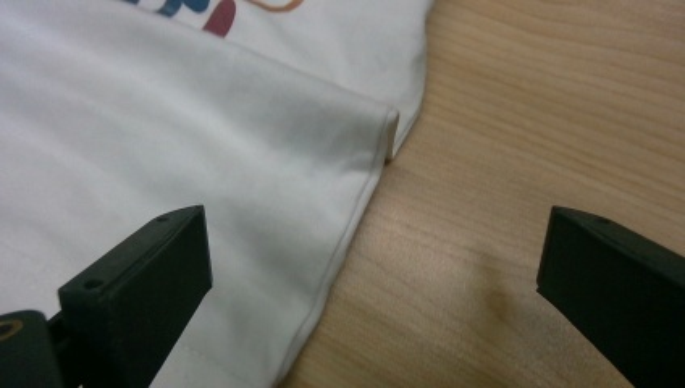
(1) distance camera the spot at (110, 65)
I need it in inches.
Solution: 5.5 in
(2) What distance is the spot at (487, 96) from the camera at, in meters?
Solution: 0.134 m
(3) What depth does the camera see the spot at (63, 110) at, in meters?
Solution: 0.136 m
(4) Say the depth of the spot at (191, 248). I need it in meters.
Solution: 0.079 m
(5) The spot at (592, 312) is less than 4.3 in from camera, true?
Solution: yes
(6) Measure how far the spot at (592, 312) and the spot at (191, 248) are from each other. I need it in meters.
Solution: 0.087 m
